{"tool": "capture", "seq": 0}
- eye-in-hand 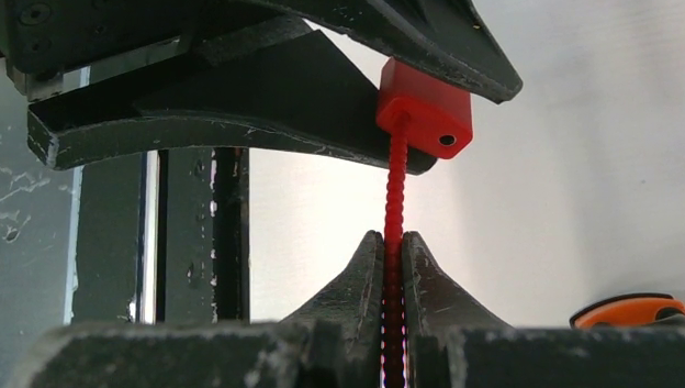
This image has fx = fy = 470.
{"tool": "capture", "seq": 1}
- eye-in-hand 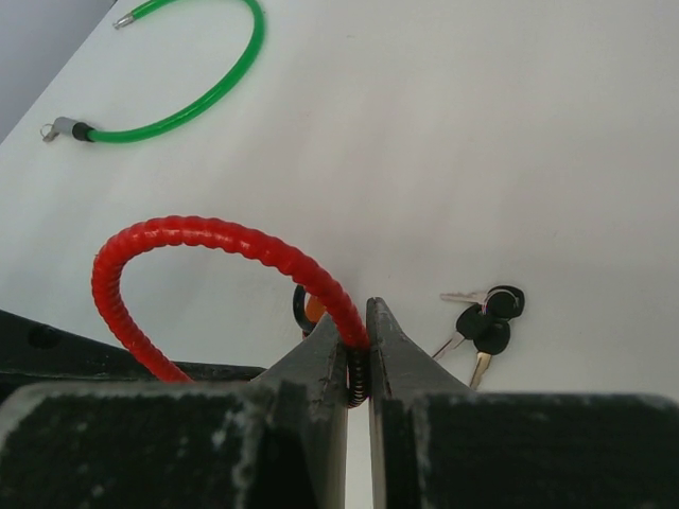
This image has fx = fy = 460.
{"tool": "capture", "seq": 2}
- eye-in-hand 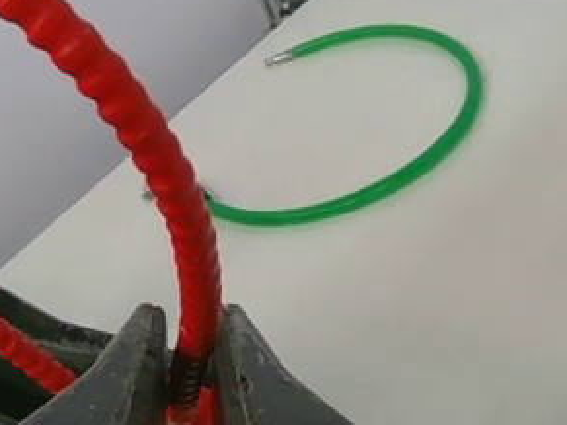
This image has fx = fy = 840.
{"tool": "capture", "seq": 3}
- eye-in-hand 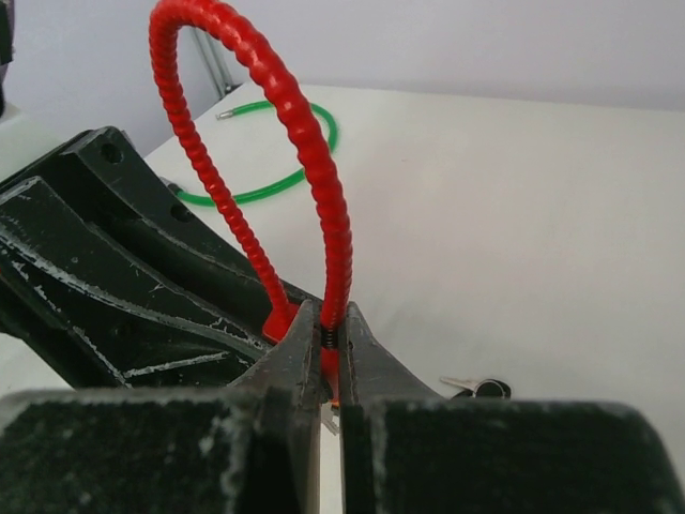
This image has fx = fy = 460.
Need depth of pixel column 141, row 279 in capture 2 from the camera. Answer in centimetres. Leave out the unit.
68.8
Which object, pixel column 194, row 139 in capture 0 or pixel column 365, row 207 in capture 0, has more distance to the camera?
pixel column 365, row 207 in capture 0
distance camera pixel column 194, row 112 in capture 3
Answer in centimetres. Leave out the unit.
93.8
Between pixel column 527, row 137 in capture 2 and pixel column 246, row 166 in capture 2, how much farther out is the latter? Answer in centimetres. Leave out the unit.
11.7
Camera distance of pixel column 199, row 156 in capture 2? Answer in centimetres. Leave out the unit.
80.7
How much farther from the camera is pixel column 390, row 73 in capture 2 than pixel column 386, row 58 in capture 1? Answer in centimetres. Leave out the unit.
34.6
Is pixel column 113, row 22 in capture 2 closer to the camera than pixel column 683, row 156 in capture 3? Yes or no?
no
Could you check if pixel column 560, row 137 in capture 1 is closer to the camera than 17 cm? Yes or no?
no
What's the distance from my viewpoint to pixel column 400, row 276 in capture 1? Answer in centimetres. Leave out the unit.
32.9
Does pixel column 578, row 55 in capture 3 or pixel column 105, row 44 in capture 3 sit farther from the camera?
pixel column 105, row 44 in capture 3
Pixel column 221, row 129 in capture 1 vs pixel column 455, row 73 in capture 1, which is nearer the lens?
pixel column 455, row 73 in capture 1
